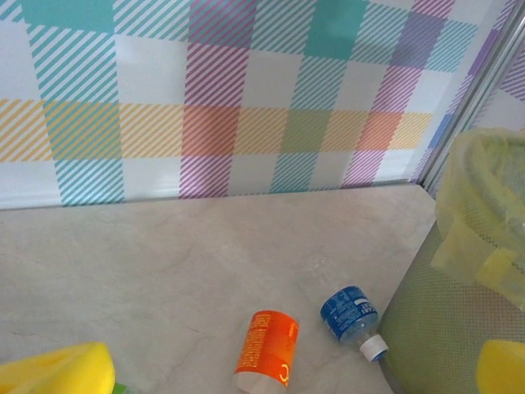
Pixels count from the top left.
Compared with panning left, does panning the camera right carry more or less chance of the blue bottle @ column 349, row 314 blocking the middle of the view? more
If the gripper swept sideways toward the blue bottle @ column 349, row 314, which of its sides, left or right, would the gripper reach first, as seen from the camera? left
